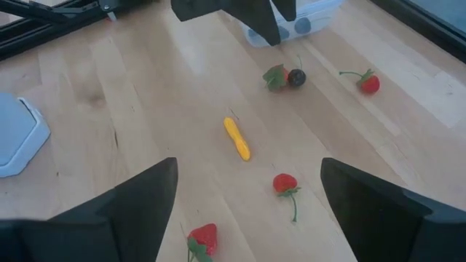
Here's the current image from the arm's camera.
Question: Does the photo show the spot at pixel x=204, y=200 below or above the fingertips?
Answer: below

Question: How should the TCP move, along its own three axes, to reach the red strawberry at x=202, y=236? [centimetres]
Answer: 4.2 left, 13.0 down, 9.0 forward

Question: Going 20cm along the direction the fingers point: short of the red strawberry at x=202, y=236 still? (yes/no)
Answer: no

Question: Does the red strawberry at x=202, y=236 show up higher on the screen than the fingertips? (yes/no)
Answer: no

